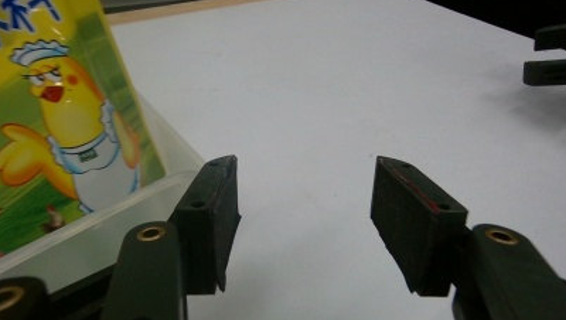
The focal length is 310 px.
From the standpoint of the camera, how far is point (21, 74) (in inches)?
4.31

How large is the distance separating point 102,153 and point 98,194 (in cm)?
1.8

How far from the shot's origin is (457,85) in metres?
0.34

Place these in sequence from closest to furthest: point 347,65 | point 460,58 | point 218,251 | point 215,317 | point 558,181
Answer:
point 218,251 → point 215,317 → point 558,181 → point 347,65 → point 460,58

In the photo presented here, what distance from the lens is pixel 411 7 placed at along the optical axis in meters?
0.51

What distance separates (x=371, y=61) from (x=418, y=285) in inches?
12.88

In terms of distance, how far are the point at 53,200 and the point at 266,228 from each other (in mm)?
113

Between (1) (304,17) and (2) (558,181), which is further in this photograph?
(1) (304,17)

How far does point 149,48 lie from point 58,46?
9.27 inches

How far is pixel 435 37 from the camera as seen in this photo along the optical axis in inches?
16.92

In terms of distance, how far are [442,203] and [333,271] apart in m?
0.12

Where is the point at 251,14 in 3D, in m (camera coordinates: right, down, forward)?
(-0.045, -0.202, 0.428)

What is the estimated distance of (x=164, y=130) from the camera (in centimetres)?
17.9

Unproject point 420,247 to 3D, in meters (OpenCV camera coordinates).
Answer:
(0.034, 0.021, 0.075)

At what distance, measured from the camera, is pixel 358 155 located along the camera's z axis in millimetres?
247

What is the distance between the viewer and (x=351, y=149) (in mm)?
251

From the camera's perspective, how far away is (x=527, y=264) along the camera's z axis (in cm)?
5.9

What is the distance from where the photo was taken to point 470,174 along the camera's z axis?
0.802ft

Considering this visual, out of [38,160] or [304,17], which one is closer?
[38,160]

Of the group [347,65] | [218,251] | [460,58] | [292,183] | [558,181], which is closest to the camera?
[218,251]

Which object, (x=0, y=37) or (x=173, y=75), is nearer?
(x=0, y=37)

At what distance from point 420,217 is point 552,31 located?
1.231 feet

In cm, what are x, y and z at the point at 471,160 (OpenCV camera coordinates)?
(15.6, 0.1, 25.6)
